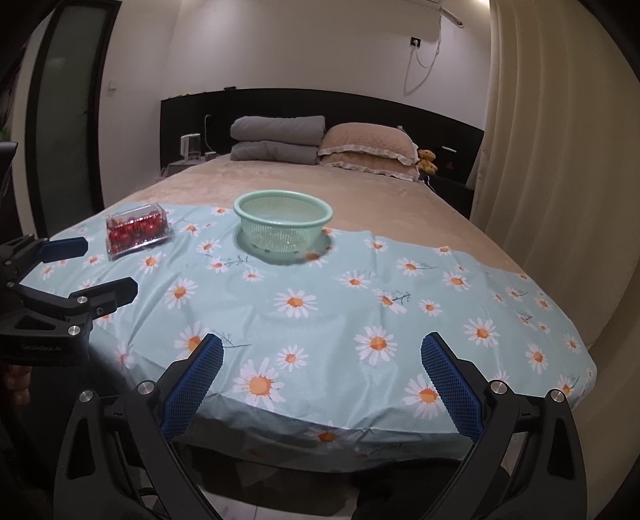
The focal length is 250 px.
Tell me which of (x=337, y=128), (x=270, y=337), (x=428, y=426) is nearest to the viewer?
(x=428, y=426)

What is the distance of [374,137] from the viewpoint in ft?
4.836

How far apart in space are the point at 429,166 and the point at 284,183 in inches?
53.43

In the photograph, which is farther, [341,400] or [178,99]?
[178,99]

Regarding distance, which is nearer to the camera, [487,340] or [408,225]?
[487,340]

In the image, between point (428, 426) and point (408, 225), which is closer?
point (428, 426)

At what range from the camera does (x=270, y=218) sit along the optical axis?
0.600m

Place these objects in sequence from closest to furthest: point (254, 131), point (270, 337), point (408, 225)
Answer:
point (270, 337)
point (408, 225)
point (254, 131)

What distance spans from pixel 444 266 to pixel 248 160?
1.446 m

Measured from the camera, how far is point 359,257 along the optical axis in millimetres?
500

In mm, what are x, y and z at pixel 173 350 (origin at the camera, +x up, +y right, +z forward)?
(-117, -191, 267)

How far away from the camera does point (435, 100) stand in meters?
1.610

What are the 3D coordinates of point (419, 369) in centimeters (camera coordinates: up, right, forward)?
(-13.8, 12.7, 27.5)

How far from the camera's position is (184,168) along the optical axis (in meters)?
1.640

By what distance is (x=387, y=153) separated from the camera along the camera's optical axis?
1468mm

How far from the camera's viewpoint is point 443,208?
1042 mm

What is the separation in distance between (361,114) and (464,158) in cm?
95.6

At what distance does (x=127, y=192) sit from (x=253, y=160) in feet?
4.194

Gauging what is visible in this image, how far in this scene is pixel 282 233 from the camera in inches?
17.39

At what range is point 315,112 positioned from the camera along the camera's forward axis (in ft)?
5.661

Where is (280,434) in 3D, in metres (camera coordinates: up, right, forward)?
(-0.200, -0.045, 0.231)

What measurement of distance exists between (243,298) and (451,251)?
1.591ft

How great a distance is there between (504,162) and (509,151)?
11.3 cm
